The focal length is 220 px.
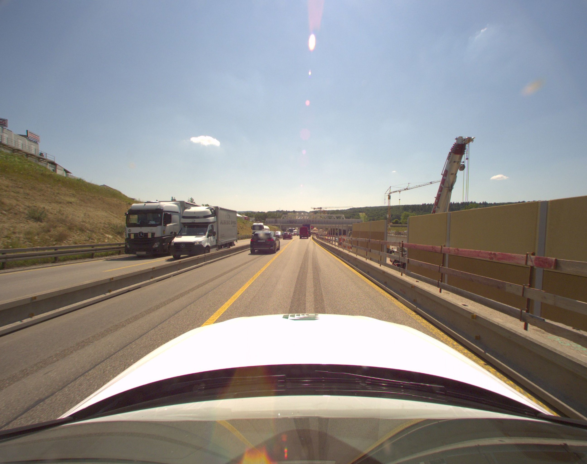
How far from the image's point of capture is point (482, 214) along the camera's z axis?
10626 millimetres

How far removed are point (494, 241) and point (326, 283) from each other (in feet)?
29.1

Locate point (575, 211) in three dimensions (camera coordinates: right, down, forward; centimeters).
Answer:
(886, -62, 700)

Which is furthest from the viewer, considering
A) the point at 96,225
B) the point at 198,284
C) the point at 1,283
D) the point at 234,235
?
the point at 96,225

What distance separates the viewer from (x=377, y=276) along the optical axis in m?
6.46

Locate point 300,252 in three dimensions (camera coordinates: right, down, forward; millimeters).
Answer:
(190, 1622, 16569)

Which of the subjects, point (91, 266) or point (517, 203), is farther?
point (91, 266)

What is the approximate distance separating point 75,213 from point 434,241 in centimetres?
3021

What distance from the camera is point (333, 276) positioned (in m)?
7.56

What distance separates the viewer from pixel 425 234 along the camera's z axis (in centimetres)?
1550

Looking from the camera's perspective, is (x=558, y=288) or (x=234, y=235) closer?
(x=558, y=288)

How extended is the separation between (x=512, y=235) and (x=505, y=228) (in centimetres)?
40

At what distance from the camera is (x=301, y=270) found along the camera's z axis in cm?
882

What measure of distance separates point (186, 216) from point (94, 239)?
425 inches

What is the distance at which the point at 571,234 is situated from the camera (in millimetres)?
7103

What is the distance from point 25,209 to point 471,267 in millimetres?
30168

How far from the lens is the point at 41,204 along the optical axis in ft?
60.1

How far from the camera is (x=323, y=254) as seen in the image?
595 inches

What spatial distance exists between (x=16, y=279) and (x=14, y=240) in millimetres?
8966

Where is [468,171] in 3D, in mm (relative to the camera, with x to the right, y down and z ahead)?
(14936, -5074, 19170)

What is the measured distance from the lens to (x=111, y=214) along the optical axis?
2452 centimetres

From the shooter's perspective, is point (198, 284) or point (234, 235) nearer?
point (198, 284)

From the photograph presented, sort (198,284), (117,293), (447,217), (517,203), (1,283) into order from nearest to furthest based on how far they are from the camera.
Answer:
(117,293), (198,284), (1,283), (517,203), (447,217)
